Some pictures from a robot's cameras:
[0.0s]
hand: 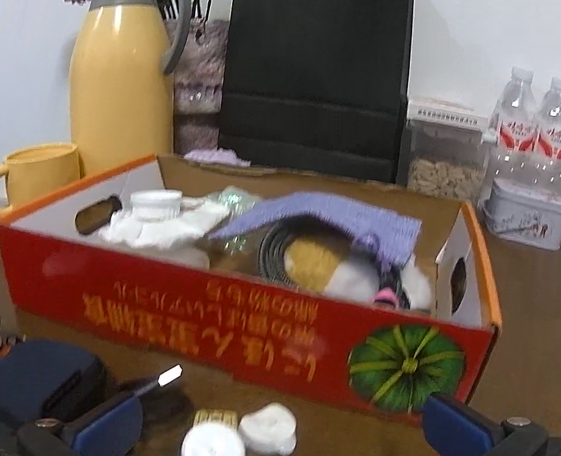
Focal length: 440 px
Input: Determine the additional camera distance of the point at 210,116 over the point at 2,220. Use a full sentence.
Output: With the point at 2,220 set to zero depth, the point at 210,116 sits at 37.2 centimetres.
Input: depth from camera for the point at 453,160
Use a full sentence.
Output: The camera is separated from the point at 453,160 by 53.5 centimetres.
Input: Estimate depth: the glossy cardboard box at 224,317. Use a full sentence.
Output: The distance between the lens and the glossy cardboard box at 224,317 is 22.9 centimetres.
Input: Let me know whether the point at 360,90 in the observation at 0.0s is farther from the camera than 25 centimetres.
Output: yes
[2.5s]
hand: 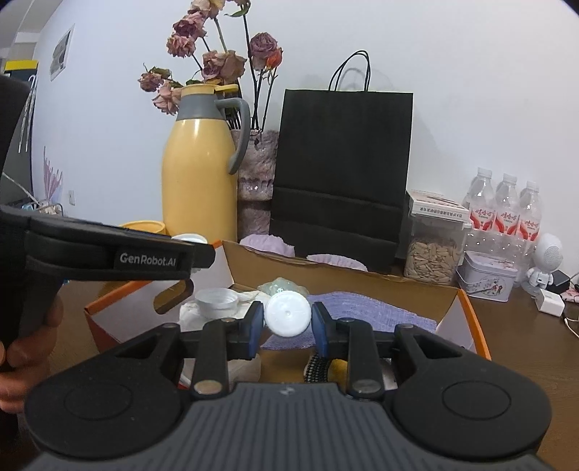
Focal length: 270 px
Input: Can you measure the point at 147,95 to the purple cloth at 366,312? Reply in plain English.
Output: Straight-line distance, the point at 147,95 to the purple cloth at 366,312: 96.2 centimetres.
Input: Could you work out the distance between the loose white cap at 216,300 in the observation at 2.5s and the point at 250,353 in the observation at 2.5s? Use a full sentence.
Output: The direct distance between the loose white cap at 216,300 in the observation at 2.5s and the point at 250,353 in the observation at 2.5s works out to 15.1 centimetres.
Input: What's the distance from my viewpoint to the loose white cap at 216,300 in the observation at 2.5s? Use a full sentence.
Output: From the lens, the loose white cap at 216,300 in the observation at 2.5s is about 23.3 centimetres away.
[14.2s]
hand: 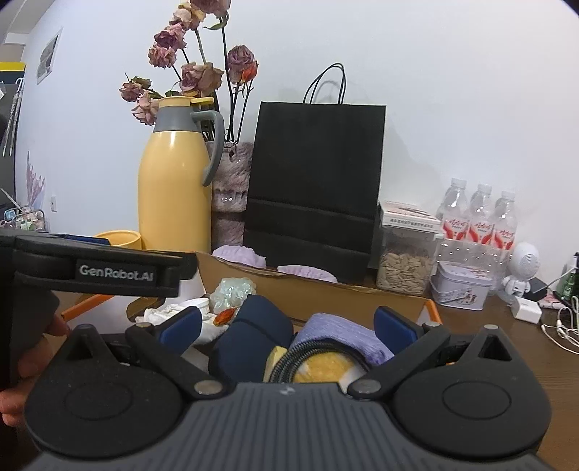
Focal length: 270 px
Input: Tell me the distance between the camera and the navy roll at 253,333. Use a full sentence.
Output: Measured from the camera, the navy roll at 253,333 is 24.4 centimetres away.
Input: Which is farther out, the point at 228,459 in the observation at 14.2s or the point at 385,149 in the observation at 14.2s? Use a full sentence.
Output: Comparing the point at 228,459 in the observation at 14.2s with the point at 385,149 in the observation at 14.2s, the object at greater depth is the point at 385,149 in the observation at 14.2s.
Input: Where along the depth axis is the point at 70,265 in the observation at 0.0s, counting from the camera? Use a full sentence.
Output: From where the picture was taken, the point at 70,265 in the observation at 0.0s is about 25.4 centimetres away.
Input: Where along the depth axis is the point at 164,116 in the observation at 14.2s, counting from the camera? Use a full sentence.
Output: The point at 164,116 in the observation at 14.2s lies at roughly 39.3 centimetres from the camera.
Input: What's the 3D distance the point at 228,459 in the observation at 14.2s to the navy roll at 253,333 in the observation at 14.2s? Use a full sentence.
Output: The distance separating the point at 228,459 in the observation at 14.2s and the navy roll at 253,333 in the observation at 14.2s is roughly 21.7 centimetres.
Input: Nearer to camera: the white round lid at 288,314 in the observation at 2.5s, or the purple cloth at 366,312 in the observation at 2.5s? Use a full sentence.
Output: Between the white round lid at 288,314 in the observation at 2.5s and the purple cloth at 366,312 in the observation at 2.5s, the one closer to the camera is the white round lid.
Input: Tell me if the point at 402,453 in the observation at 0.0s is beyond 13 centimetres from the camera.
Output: yes
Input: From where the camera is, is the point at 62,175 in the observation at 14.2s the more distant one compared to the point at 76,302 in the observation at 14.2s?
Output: yes
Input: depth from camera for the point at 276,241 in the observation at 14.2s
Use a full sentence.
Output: The estimated depth of the point at 276,241 in the observation at 14.2s from the camera is 53.4 centimetres.
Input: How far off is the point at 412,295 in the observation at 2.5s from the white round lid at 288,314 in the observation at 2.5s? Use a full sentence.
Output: The actual distance between the white round lid at 288,314 in the observation at 2.5s and the point at 412,295 in the observation at 2.5s is close to 22.4 centimetres.
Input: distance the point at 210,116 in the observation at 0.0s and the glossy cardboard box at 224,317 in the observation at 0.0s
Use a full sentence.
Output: A string stretched from the point at 210,116 in the observation at 0.0s to the glossy cardboard box at 224,317 in the observation at 0.0s would measure 47.9 centimetres.
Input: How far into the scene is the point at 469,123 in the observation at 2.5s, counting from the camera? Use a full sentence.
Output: Looking through the camera, the point at 469,123 in the observation at 2.5s is about 43.0 centimetres away.
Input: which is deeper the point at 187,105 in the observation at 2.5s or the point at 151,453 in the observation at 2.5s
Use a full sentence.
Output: In terms of distance to the camera, between the point at 187,105 in the observation at 2.5s and the point at 151,453 in the observation at 2.5s the larger belongs to the point at 187,105 in the observation at 2.5s.
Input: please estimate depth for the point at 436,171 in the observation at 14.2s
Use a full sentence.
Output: The estimated depth of the point at 436,171 in the observation at 14.2s from the camera is 49.8 centimetres.
